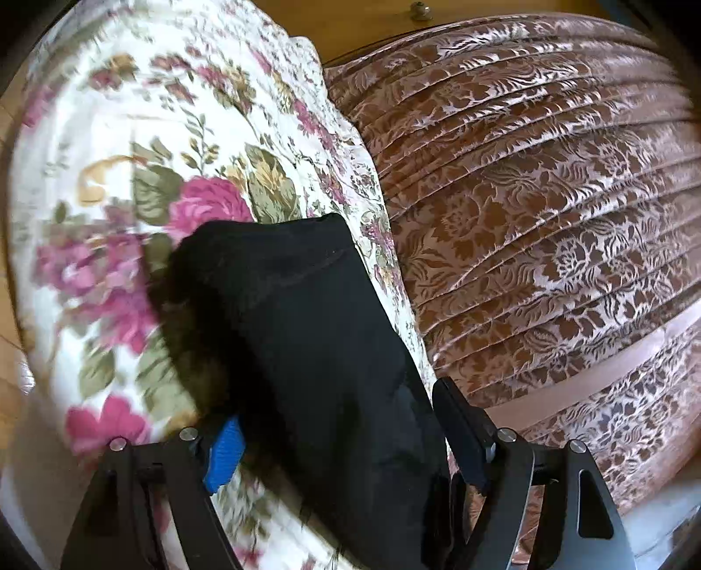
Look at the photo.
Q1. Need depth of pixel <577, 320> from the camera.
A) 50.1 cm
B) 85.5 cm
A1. A

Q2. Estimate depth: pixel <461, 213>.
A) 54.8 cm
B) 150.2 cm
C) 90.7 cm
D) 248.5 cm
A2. A

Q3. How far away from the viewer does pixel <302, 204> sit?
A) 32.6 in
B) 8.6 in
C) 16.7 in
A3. B

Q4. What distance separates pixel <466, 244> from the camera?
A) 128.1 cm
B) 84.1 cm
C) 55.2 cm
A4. C

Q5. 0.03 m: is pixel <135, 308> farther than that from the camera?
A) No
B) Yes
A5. B

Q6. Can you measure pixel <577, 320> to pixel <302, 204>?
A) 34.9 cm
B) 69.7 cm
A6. B

